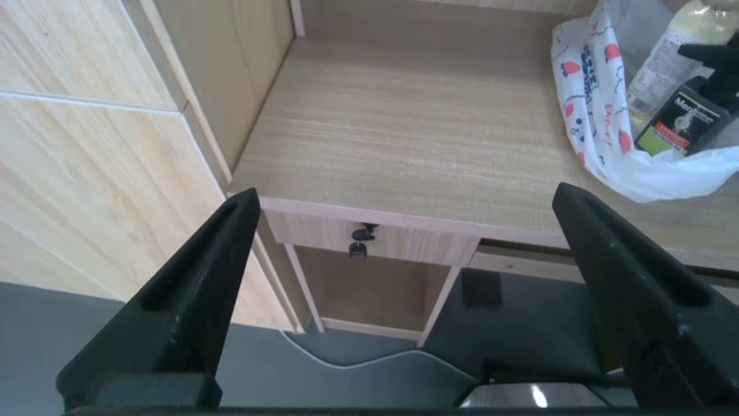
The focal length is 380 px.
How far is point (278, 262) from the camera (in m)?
0.716
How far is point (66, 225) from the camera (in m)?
0.645
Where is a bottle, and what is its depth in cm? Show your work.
Location: (704, 23)
Edge pixels: (658, 40), (693, 74)
Size in the image = √((693 - 658)² + (74 - 40)²) = 49 px
True size ≈ 5.8 cm
Depth = focal length × true size / size in the image = 380 × 5.8 / 49 = 45.0 cm
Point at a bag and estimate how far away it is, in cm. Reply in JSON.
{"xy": [663, 177], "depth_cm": 40.6}
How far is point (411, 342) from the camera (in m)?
1.064
